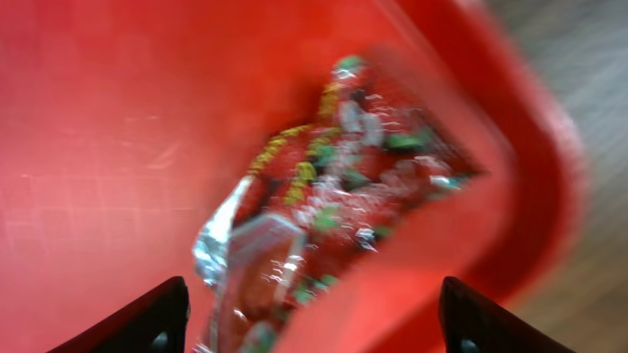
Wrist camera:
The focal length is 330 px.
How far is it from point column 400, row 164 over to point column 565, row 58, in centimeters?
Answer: 7.1 centimeters
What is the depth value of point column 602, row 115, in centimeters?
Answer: 12.2 centimeters
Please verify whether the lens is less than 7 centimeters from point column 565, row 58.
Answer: no
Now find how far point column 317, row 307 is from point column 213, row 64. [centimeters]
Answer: 10.5 centimeters
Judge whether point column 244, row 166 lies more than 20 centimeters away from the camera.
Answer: no
